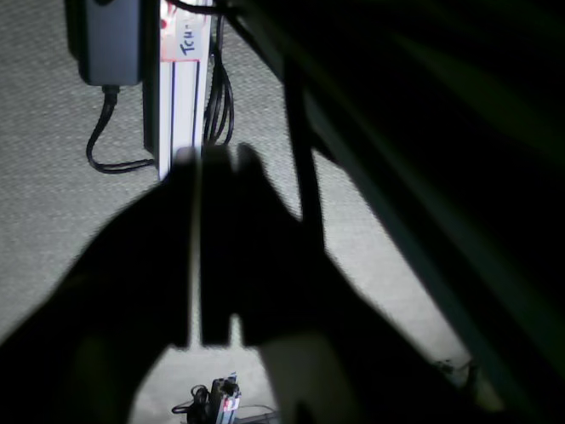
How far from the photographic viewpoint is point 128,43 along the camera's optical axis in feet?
1.607

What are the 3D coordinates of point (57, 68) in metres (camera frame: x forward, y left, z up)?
(0.591, 0.303, 0.194)

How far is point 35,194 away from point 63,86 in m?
0.193

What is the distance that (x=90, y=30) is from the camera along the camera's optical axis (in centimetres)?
47.3

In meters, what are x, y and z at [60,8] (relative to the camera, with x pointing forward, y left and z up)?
(0.548, 0.276, 0.253)

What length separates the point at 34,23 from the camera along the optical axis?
0.547 meters

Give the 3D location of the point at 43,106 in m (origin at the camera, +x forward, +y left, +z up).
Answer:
(0.614, 0.336, 0.149)

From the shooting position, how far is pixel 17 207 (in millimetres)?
695

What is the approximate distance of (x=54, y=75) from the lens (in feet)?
1.949

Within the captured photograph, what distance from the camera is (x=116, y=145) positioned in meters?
0.679

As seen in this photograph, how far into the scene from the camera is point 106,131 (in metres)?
0.660

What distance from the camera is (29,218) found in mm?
716

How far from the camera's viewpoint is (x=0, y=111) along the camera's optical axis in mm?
596
